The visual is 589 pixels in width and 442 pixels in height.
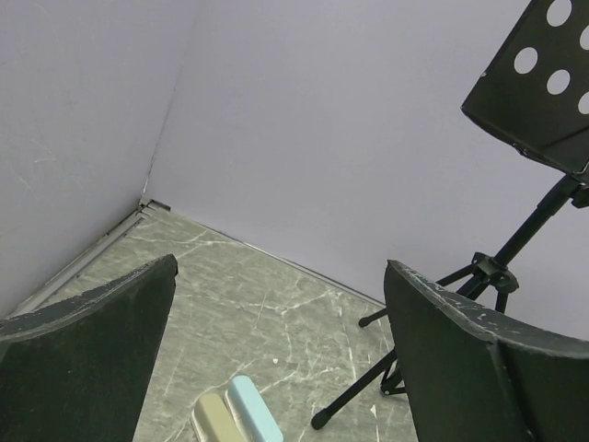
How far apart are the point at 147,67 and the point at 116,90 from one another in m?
0.085

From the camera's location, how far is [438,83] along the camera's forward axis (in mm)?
644

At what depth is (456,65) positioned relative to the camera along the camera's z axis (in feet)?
2.065

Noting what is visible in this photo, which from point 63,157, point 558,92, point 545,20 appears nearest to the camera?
point 545,20

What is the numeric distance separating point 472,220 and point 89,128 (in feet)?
2.312

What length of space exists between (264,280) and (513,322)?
2.181 ft

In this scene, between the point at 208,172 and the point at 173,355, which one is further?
the point at 208,172

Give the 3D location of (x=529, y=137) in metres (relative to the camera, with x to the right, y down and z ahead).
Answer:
(0.221, -0.080, 0.333)

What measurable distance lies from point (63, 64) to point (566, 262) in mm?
951

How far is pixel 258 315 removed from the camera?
638mm

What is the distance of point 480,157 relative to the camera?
0.688 m

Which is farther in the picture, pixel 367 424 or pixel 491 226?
pixel 491 226

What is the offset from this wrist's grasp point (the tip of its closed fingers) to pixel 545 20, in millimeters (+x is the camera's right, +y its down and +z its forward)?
(229, -197, 167)

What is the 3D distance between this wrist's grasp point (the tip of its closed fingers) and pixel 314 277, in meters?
0.684

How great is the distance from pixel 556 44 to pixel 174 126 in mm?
632

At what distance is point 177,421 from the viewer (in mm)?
425

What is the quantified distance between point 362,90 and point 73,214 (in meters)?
0.525

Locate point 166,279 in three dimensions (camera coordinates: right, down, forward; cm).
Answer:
(-4.9, 2.1, 13.8)

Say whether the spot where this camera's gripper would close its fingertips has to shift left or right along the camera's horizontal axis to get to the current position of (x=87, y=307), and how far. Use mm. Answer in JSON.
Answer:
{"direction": "left", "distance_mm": 46}

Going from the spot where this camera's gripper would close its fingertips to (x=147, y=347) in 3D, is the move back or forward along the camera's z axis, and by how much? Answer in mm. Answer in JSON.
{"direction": "back", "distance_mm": 28}

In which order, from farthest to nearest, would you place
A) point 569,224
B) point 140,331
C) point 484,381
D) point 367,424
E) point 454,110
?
point 569,224 → point 454,110 → point 367,424 → point 140,331 → point 484,381

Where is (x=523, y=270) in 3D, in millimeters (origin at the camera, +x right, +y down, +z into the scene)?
(509, 104, 790)

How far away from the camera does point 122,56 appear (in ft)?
1.539

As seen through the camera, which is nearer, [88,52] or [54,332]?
[54,332]

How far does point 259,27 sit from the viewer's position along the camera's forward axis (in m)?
0.638

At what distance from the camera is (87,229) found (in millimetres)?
593

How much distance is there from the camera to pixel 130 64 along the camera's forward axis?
496mm
